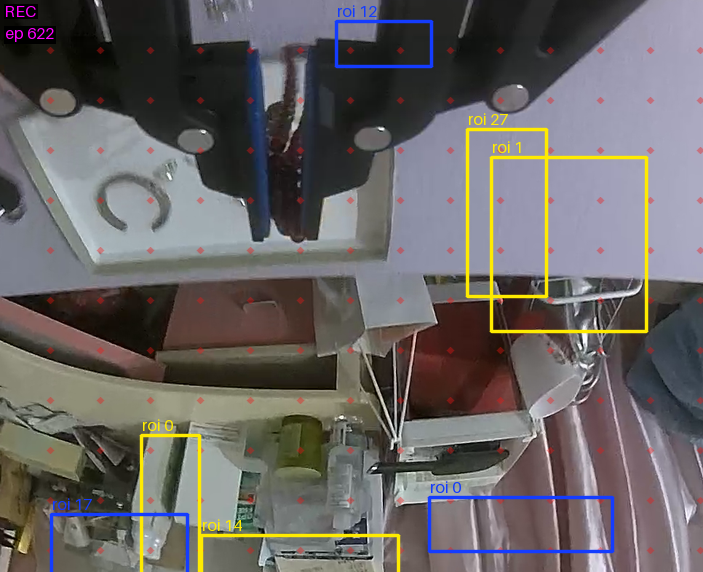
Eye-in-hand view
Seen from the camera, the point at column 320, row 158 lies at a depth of 0.091 m.
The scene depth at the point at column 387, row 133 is 0.082 m.
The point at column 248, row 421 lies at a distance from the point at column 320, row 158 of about 0.734 m.
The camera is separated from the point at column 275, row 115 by 0.126 m.
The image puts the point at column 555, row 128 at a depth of 0.326 m.
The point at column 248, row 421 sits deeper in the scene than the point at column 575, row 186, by 0.383 m.
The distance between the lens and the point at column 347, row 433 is 0.696 m.
